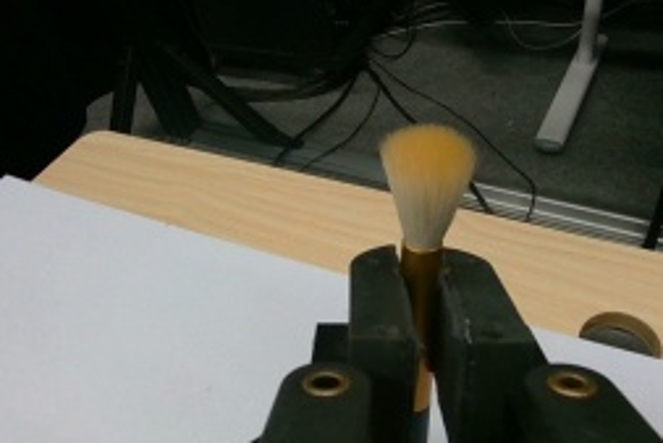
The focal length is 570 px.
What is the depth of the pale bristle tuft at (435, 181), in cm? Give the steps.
Actual size ≈ 1.7 cm
Endpoints: (419, 123), (448, 227)
Size in pixels = √((448 − 419)² + (227 − 123)²) = 108 px
Distance = focal length × actual size / size in pixels = 570 × 1.7 / 108 = 9.0 cm
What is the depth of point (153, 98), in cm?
158.0
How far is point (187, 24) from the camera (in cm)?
158.8
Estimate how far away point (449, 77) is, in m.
1.675
